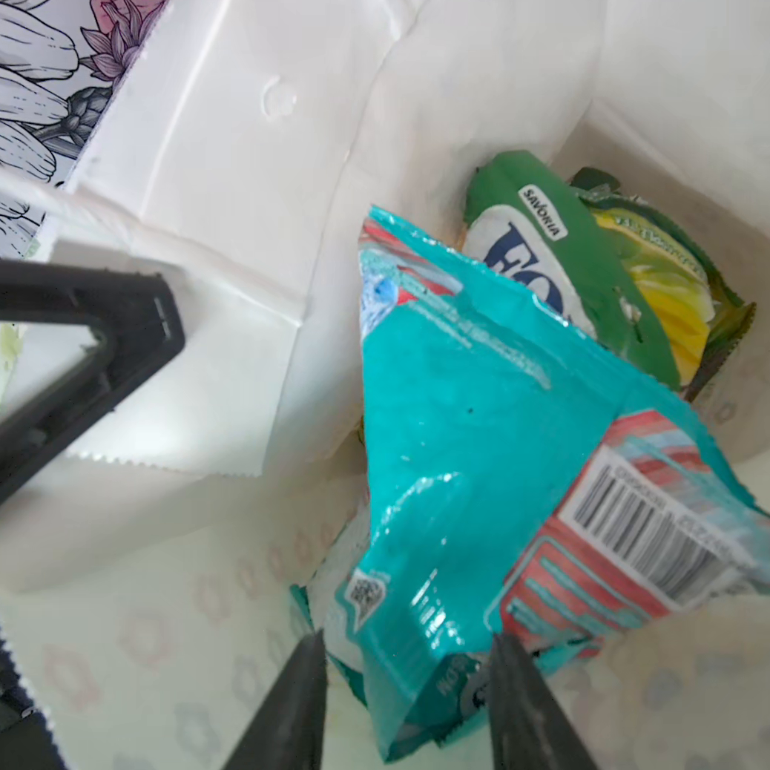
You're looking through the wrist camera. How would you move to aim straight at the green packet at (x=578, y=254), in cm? Roughly 5.7cm right and 4.9cm up.
